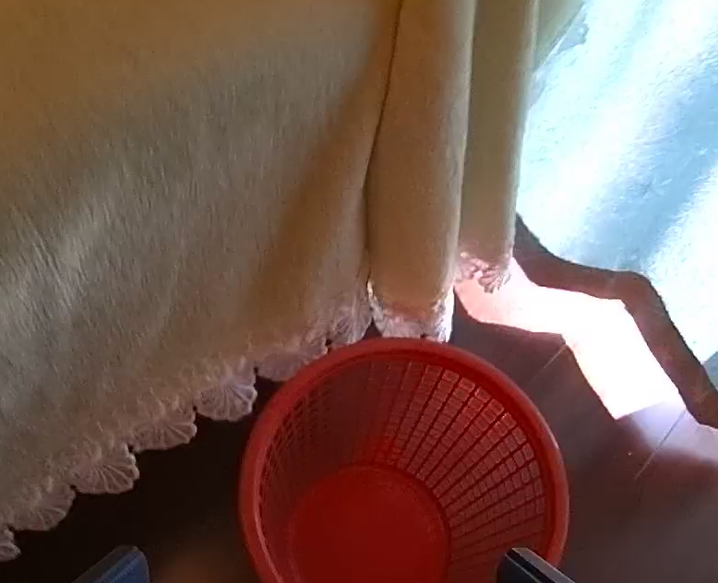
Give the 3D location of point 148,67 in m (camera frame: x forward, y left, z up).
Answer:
(0.293, 0.092, 0.103)

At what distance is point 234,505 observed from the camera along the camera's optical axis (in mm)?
562

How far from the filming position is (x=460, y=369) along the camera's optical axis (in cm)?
47.4

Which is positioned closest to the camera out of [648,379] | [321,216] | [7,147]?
[7,147]

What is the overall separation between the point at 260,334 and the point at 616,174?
0.314 m

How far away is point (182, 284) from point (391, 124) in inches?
5.90

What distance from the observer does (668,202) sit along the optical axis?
1.785 feet

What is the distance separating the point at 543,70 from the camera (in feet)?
1.738

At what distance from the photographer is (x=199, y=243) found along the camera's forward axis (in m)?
0.378

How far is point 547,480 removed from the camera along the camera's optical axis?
16.41 inches

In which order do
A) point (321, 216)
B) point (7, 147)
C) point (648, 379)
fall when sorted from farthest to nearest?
point (648, 379), point (321, 216), point (7, 147)

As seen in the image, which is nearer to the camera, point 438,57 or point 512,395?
point 438,57

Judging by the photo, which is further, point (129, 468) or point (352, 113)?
point (129, 468)

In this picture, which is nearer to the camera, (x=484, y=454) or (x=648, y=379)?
(x=484, y=454)

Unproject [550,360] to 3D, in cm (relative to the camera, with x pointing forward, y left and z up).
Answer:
(70.1, -19.8, -6.7)

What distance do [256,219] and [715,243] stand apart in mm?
380

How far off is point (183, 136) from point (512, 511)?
0.317m

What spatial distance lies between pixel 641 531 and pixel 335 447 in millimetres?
345

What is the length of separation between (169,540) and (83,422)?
0.589ft

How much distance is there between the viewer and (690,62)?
0.430 metres

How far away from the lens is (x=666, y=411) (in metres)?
0.689

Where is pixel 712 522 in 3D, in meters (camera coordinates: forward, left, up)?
(0.658, -0.391, -0.234)

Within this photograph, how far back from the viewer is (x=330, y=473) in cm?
57.0
